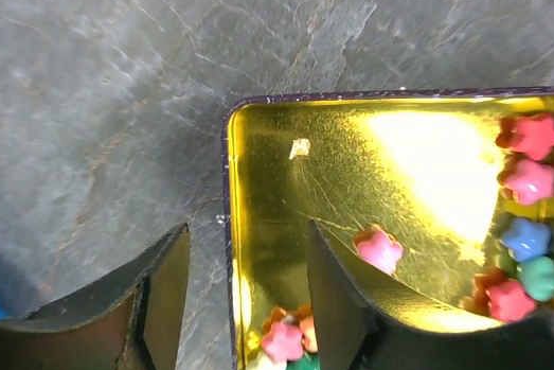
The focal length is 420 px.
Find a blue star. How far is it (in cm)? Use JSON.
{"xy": [526, 238], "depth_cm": 21.8}
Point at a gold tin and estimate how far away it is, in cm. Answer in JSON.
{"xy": [409, 163], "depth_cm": 22.6}
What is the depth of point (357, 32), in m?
0.220
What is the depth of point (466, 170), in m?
0.225
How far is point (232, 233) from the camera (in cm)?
19.2
